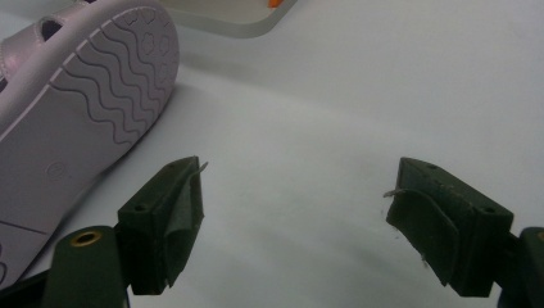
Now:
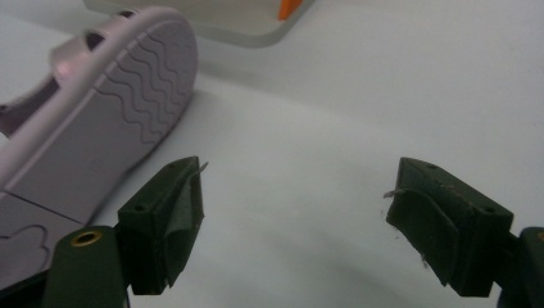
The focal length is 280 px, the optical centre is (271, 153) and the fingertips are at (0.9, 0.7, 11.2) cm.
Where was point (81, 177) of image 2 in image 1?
[41, 184]
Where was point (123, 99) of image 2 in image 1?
[87, 95]
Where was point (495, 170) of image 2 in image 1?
[500, 169]
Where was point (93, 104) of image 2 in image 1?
[49, 102]
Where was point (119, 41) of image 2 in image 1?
[79, 30]
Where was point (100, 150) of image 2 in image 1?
[63, 153]
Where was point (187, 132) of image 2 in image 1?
[169, 130]
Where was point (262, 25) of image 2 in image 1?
[250, 12]
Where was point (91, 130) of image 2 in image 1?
[49, 130]
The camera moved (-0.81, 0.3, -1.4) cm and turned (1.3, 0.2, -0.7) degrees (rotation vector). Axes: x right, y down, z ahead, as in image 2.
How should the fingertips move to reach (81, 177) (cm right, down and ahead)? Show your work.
Same point in image 1: (41, 184)
Lens distortion: small
Without the rotation = (41, 184) rotated by (-1.3, -0.2, 0.7) degrees = (38, 188)
Parallax in x = 38 - 81 = -43 px
Pixels from centre = 38 - 271 = -233 px
Depth = (focal length × move right - pixels from centre × move ahead) / parallax = (280 × (-0.81) - (-233) × (-1.4)) / (-43) = (-226.8 - 326.2) / (-43) = -553 / (-43) = 12.9 cm
Right of the camera = (x - centre x) × depth / focal length = (81 - 271) × 12.9 / 280 = -8.8 cm
Down from the camera = (y - centre y) × depth / focal length = (177 - 153) × 12.9 / 280 = 1.1 cm
From the fingertips = (right, down, depth) - fingertips = (-8.8, 1.1, 12.9) - (0.9, 0.7, 11.2) = (-9.7, 0.4, 1.7) cm
Between the fingers? no
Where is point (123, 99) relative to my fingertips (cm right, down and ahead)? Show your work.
Same point in image 1: (87, 95)
Lens distortion: small
Without the rotation = (87, 95) rotated by (-1.3, -0.2, 0.7) degrees = (87, 99)
Parallax in x = 87 - 123 = -36 px
Pixels from centre = 87 - 271 = -184 px
Depth = (focal length × move right - pixels from centre × move ahead) / parallax = (280 × (-0.81) - (-184) × (-1.4)) / (-36) = (-226.8 - 257.6) / (-36) = -484.4 / (-36) = 13.5 cm
Right of the camera = (x - centre x) × depth / focal length = (123 - 271) × 13.5 / 280 = -7.1 cm
Down from the camera = (y - centre y) × depth / focal length = (99 - 153) × 13.5 / 280 = -2.6 cm
From the fingertips = (right, down, depth) - fingertips = (-7.1, -2.6, 13.5) - (0.9, 0.7, 11.2) = (-8.0, -3.3, 2.3) cm
Between the fingers? no
